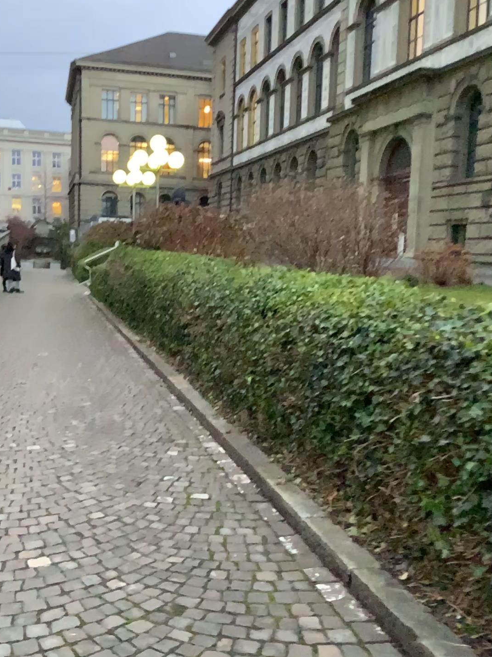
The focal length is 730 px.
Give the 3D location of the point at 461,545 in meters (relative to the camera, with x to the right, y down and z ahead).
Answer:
(0.87, 0.88, 2.98)

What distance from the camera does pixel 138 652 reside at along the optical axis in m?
2.65

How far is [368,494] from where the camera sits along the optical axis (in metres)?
3.78

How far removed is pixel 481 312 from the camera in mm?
3823

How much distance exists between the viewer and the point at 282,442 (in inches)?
193

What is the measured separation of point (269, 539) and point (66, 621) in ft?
3.98

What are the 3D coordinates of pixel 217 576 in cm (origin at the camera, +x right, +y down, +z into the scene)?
(-13, 112, 328)

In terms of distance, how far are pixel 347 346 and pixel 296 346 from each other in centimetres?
62

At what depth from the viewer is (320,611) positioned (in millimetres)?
2992

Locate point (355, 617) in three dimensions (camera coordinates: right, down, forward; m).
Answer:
(0.44, 1.17, 2.95)

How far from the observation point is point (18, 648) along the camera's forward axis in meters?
2.65

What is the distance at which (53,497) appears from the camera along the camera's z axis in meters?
4.25

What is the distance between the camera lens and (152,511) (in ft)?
13.3

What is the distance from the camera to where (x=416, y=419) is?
3.45 m
